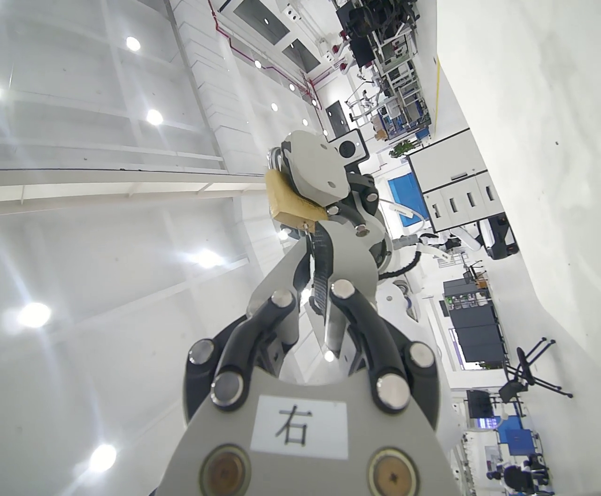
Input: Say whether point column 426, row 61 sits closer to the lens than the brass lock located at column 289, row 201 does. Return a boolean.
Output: False
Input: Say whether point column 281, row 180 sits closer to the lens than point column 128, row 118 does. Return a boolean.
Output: True
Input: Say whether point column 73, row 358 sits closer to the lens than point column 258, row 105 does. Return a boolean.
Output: True
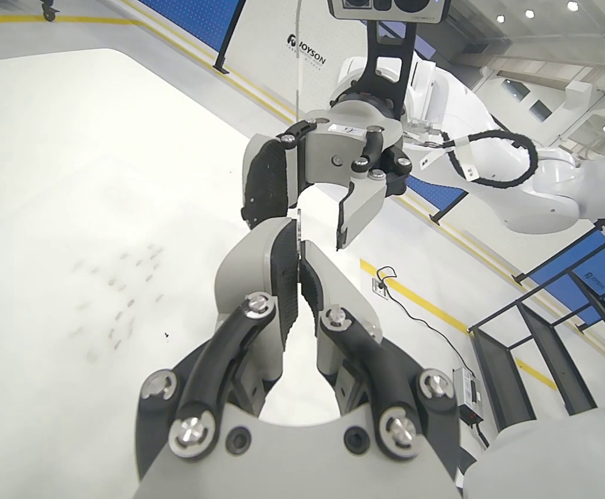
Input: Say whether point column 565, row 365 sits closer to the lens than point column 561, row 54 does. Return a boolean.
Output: True
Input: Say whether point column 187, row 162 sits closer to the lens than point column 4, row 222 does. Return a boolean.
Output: False
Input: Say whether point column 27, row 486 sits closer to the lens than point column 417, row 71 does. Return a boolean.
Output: True
